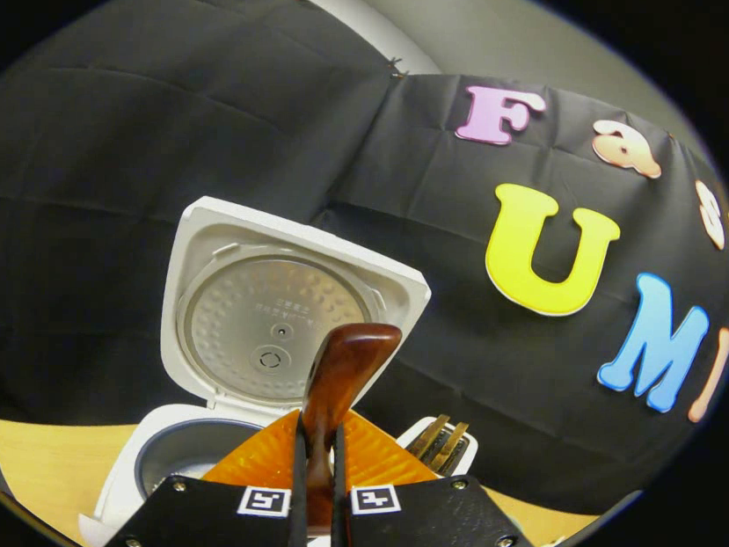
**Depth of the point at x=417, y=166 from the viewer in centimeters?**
84.4

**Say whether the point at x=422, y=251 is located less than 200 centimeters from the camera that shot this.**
yes

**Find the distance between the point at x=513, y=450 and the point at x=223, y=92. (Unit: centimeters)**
138.2

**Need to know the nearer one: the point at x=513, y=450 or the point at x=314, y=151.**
point at x=513, y=450

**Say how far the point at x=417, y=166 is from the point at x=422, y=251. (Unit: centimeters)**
32.4

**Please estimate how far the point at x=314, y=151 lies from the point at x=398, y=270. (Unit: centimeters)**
84.1

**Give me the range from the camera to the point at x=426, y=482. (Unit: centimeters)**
6.4

